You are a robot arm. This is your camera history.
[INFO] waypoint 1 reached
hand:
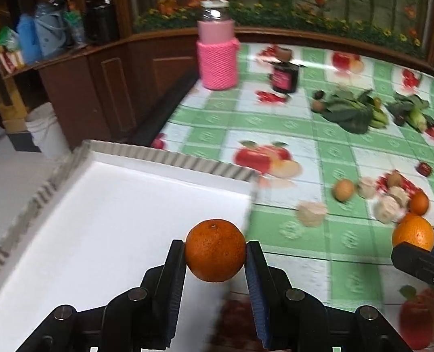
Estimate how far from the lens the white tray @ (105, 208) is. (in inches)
10.1 inches, roughly.
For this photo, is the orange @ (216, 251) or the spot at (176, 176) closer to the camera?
Should be the orange @ (216, 251).
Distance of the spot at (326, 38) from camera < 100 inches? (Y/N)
Y.
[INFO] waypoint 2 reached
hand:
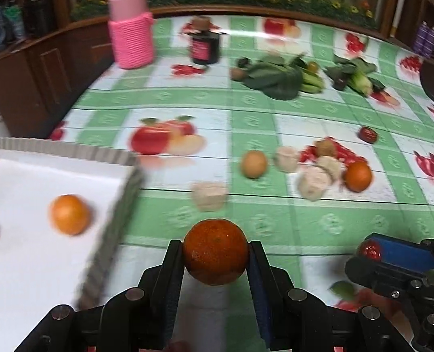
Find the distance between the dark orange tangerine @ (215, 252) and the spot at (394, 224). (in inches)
roughly 8.4 inches
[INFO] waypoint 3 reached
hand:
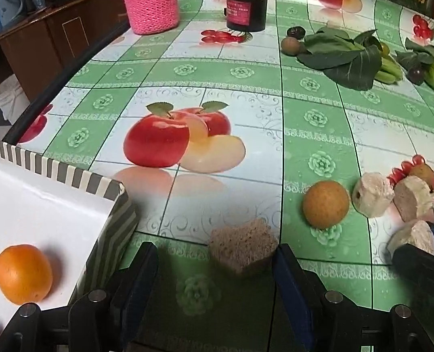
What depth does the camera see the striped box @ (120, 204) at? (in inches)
I'd estimate 4.3 inches.
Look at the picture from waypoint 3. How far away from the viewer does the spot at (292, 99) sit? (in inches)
Its depth is about 8.1 inches.
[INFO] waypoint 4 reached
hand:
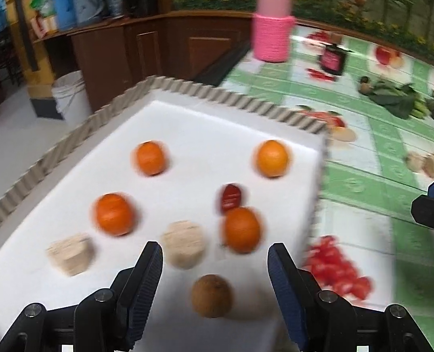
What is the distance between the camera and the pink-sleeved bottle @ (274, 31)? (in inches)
About 16.7 inches from the camera.
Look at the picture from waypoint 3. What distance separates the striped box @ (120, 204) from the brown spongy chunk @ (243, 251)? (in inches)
Straight line: 2.5 inches.
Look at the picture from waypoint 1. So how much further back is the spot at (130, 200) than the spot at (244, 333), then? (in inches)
Roughly 3.7 inches farther from the camera.
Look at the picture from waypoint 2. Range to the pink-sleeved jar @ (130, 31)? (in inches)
The camera is 14.5 inches from the pink-sleeved jar @ (130, 31).
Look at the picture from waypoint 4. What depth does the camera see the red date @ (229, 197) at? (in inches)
It's 7.4 inches away.
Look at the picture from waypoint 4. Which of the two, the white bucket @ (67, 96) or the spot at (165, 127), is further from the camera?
The white bucket @ (67, 96) is farther.
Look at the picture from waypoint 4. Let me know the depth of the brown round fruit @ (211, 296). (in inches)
Close to 5.2 inches.
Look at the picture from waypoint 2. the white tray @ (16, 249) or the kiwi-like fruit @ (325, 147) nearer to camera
That's the white tray.
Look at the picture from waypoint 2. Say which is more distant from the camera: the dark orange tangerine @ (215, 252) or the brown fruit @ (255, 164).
It would be the brown fruit.
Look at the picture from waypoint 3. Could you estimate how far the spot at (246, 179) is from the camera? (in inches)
I'd estimate 6.2 inches.
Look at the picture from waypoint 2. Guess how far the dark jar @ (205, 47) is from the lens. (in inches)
Depth: 16.1 inches.
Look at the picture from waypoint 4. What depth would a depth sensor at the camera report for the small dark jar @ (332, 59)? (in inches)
17.1 inches from the camera.
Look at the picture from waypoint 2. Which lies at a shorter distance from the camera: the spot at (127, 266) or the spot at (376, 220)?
The spot at (127, 266), I think.
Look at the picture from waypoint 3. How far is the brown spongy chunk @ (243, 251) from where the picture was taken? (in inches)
It's roughly 4.6 inches from the lens.
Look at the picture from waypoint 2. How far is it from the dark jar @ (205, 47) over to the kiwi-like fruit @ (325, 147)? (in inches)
I get 11.4 inches.
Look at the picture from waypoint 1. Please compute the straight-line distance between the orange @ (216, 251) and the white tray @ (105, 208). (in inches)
About 7.7 inches, straight-line.
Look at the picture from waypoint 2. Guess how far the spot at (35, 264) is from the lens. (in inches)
6.2 inches.
